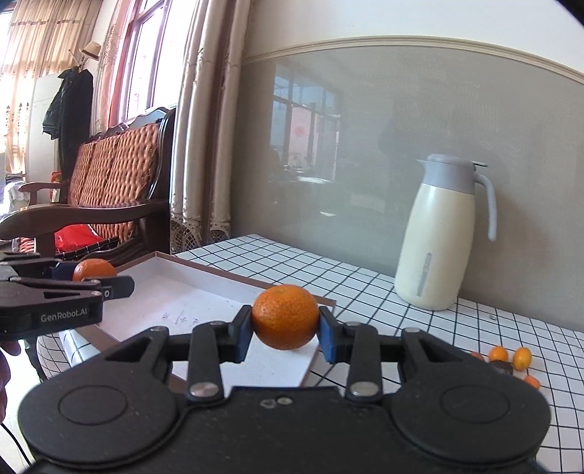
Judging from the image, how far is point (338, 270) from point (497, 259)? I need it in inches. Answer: 14.2 inches.
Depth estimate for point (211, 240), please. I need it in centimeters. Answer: 80.5 centimeters.
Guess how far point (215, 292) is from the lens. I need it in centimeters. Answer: 43.2 centimeters.
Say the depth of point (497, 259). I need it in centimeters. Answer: 44.6 centimeters.
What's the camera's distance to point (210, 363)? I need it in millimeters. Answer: 68 millimeters.
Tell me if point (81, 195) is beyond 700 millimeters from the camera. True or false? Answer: True.
